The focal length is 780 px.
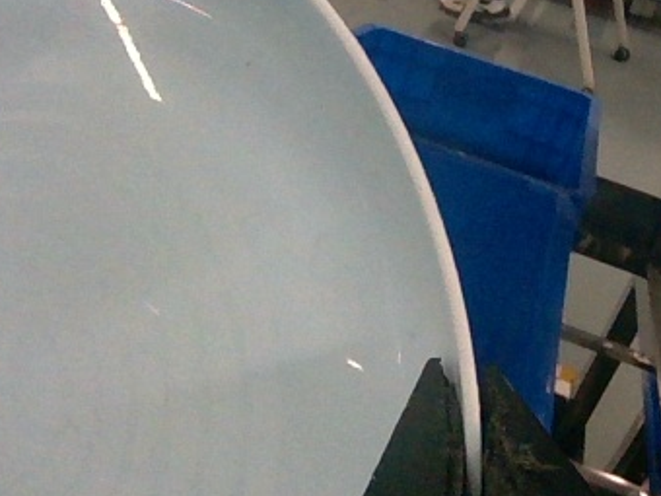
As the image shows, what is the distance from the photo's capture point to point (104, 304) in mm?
130

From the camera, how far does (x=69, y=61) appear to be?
0.444 feet

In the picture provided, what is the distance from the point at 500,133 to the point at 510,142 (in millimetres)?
19

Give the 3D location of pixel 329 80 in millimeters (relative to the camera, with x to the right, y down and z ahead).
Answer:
(0, -22, 100)

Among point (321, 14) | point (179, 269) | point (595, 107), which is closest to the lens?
point (321, 14)

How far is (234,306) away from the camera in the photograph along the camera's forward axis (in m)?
0.12

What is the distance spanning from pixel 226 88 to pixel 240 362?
0.04 metres

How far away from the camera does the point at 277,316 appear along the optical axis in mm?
118

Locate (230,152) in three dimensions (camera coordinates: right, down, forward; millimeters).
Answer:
(-15, -15, 121)

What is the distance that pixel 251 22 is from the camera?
114mm

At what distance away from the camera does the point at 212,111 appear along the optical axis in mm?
122

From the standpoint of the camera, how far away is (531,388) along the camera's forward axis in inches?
16.13

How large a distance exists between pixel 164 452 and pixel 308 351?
2.9 centimetres

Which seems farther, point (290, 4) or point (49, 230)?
point (49, 230)

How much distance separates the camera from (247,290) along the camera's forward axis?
12.0cm

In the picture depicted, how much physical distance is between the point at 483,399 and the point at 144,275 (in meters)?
0.06

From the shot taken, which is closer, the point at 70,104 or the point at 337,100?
the point at 337,100

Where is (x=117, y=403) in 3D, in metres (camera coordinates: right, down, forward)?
(-0.033, 0.025, 0.127)

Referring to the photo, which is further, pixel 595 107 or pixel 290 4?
pixel 595 107

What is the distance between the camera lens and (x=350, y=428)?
102 millimetres

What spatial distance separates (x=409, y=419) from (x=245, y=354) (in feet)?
0.13

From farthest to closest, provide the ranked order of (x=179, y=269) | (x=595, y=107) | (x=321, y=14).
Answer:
(x=595, y=107)
(x=179, y=269)
(x=321, y=14)
